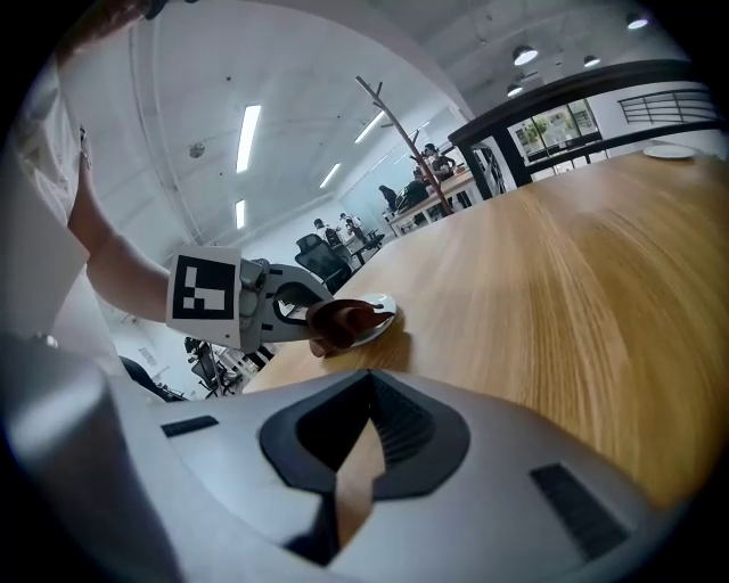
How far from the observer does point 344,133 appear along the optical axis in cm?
390.9

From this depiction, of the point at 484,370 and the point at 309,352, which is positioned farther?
the point at 309,352

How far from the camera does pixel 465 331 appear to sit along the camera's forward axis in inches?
6.32

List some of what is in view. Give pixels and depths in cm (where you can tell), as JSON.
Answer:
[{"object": "cloth", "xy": [336, 321], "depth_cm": 18.7}, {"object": "bench", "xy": [591, 263]}, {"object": "plate", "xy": [387, 306], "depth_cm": 27.5}]

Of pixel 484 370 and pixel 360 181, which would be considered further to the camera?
pixel 360 181

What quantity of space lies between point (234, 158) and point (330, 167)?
3.083 m

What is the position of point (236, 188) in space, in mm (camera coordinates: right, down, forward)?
(-3137, -2283, 3057)

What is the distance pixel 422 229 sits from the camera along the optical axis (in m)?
0.647

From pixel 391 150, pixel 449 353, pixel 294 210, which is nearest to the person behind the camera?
pixel 449 353

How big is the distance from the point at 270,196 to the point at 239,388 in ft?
16.496

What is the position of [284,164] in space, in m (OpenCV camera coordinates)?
(-2.244, -3.147, 3.596)

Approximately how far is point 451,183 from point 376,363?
1916mm

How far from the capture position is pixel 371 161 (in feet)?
15.534

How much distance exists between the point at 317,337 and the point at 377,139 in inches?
242.44

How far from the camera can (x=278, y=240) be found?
4.598 meters

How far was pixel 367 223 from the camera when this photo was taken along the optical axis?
18.438 ft

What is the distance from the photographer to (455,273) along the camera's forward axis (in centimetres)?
25.9

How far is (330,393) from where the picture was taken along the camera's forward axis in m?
0.071
